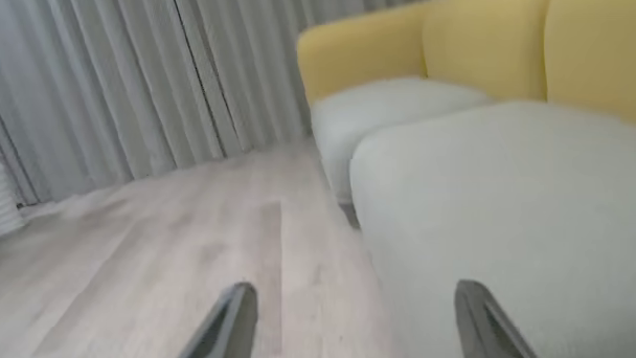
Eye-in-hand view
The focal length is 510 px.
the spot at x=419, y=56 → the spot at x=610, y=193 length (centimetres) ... 205
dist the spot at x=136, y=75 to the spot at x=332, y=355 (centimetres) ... 280
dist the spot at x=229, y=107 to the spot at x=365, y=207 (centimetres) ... 248
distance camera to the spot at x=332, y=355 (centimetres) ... 107
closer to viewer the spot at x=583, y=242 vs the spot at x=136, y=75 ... spot at x=583, y=242
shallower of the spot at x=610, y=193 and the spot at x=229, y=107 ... spot at x=610, y=193
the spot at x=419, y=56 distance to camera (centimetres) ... 260
